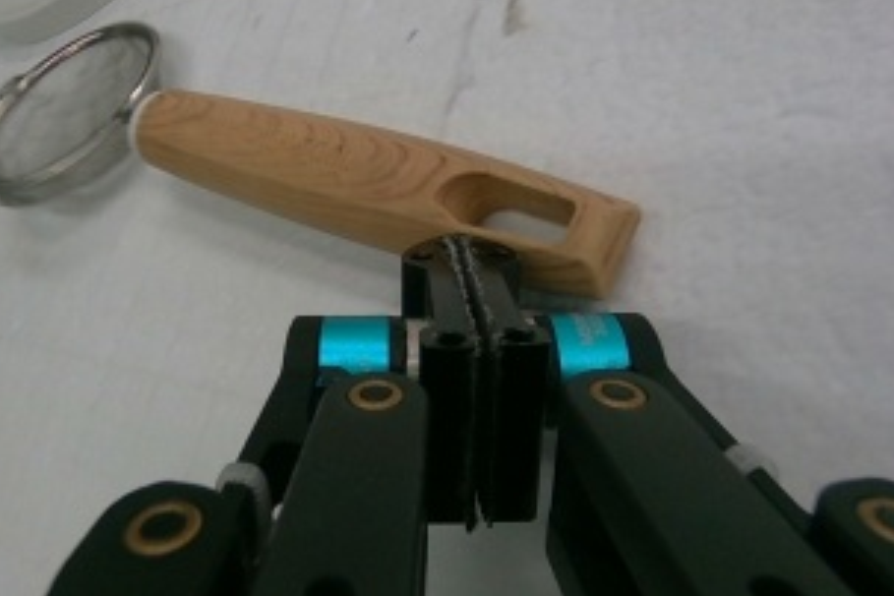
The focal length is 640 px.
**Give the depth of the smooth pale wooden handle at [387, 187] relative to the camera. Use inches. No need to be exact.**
Roughly 4 in.

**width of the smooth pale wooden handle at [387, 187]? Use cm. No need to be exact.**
roughly 2 cm

